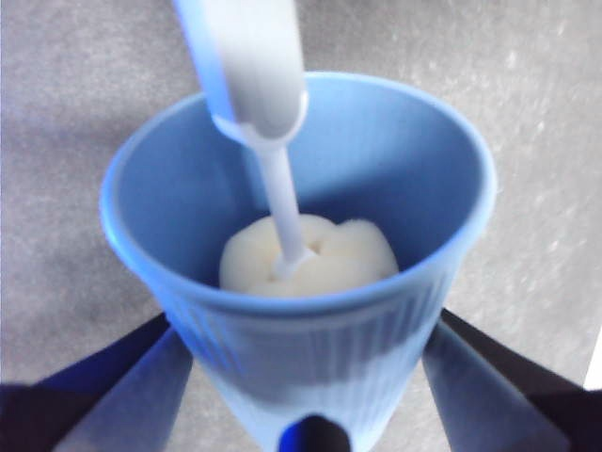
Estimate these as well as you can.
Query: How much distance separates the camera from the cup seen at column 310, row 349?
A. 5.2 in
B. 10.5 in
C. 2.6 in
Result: C
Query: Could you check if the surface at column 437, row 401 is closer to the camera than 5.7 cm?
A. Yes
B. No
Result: B
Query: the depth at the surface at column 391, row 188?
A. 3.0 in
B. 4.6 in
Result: B
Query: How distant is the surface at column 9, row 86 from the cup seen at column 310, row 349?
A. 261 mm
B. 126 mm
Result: B
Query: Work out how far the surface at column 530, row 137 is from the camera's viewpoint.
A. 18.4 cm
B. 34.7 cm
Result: B
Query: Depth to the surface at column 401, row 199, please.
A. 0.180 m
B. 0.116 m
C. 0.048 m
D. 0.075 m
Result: B
